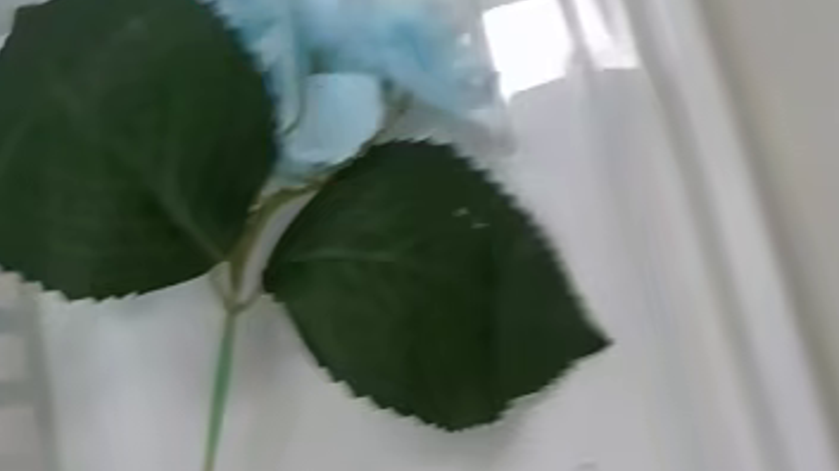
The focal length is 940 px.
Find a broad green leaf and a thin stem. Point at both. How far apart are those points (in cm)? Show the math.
Broad green leaf: at (426, 284), depth ≈ 26.8 cm
Thin stem: at (224, 367), depth ≈ 32.9 cm
Difference in the image plane ≈ 8.1 cm
Depth difference = 32.9 − 26.8 = 6.1 cm
Distance = √(difference in the image plane² + depth difference²) = √(8.1² + 6.1²) = 10.1 cm
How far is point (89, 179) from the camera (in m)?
0.251
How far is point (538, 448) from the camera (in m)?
0.304
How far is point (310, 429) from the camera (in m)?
0.321
